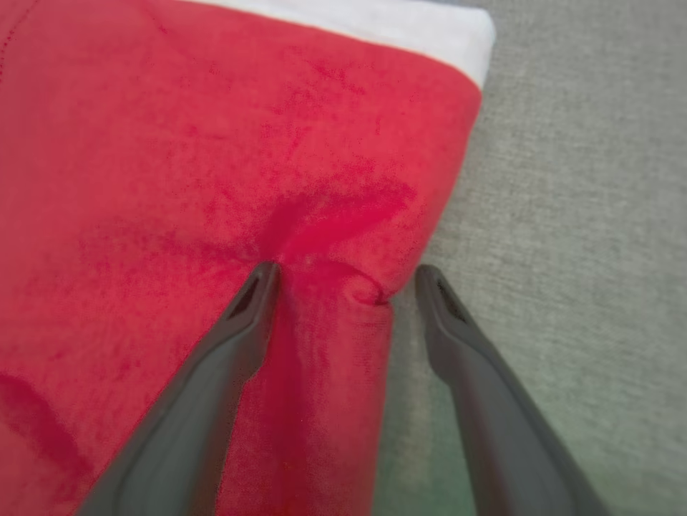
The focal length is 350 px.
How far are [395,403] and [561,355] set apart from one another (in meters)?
0.046

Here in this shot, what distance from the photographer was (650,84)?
0.365 ft

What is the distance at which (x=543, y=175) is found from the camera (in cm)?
10.6

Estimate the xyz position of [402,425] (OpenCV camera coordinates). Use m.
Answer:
(0.016, 0.044, 0.093)

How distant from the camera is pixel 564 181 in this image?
10.4cm

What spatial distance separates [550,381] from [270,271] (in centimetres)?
8.0

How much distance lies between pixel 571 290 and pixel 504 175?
0.039 metres

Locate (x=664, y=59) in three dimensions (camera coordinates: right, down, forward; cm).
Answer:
(11.2, -6.9, 11.4)

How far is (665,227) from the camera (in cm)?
9.7

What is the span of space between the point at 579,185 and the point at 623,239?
0.020 meters

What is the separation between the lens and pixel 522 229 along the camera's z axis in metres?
0.102

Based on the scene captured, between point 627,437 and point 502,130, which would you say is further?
point 502,130

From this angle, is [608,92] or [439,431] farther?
[608,92]

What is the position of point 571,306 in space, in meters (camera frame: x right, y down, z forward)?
(0.063, 0.013, 0.094)

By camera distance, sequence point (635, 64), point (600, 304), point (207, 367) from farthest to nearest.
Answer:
point (635, 64) → point (600, 304) → point (207, 367)

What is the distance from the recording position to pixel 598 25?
4.79 inches

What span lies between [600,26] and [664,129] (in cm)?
4.7

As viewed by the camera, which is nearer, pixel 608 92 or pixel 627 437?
pixel 627 437

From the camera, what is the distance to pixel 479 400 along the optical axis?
6.7 cm

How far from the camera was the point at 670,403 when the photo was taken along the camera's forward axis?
0.085 meters

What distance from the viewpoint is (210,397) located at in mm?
67

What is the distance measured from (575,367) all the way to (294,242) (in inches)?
3.28

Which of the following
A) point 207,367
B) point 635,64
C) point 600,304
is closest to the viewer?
point 207,367
